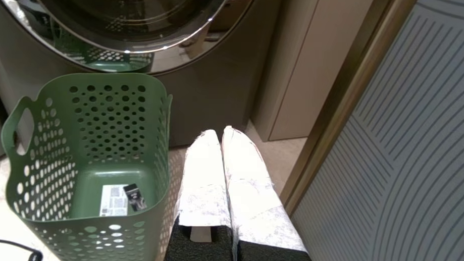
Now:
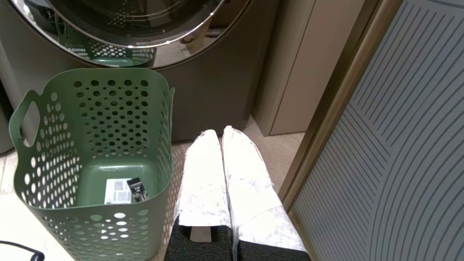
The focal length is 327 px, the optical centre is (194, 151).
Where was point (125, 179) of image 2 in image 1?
[122, 186]
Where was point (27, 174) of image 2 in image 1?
[20, 184]
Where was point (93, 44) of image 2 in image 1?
[89, 48]
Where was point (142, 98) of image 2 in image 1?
[139, 104]
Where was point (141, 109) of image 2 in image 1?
[138, 114]
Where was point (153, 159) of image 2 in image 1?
[150, 165]
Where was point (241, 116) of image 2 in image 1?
[239, 121]
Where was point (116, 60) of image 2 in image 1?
[113, 64]
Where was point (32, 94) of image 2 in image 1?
[26, 101]
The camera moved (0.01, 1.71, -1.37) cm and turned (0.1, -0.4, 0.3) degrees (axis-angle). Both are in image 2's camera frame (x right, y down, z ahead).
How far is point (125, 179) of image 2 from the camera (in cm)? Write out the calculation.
Match in image 1: (122, 186)
Lens distortion: small
Corrected for the turn = (122, 186) rotated by (-0.1, 0.4, -0.3) degrees = (125, 187)
Parallax in y = 187 - 179 = 8 px, too small to triangulate
Depth by eye ~ 92.5 cm
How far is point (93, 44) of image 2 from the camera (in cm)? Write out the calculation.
Match in image 1: (89, 48)
Lens distortion: small
Corrected for the turn = (89, 48) rotated by (-0.1, 0.4, -0.3) degrees = (91, 49)
Parallax in y = 49 - 44 = 5 px, too small to triangulate
Depth by eye ~ 71.3 cm
